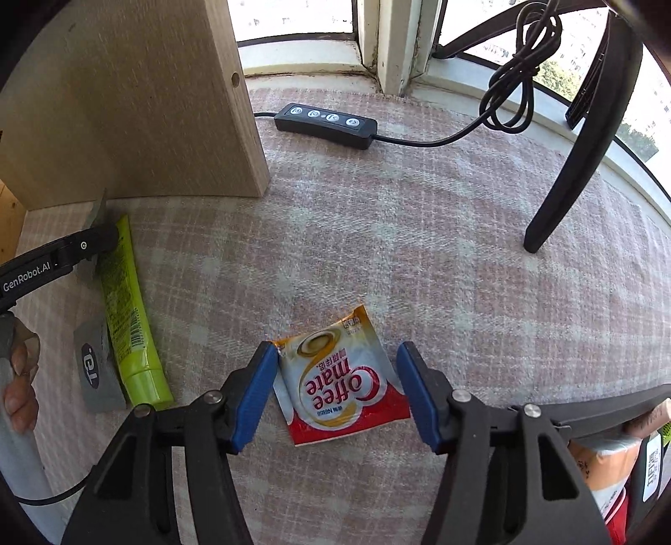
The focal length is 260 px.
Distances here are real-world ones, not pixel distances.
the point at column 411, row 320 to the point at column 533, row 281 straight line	84 millimeters.
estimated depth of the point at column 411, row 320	123 millimeters.
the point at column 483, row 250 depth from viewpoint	128 millimeters.
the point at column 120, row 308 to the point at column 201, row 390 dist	76 millimeters.
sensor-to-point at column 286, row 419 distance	114 millimeters.
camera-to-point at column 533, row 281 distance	122 millimeters.
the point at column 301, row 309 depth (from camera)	127 millimeters.
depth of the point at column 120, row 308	122 millimeters.
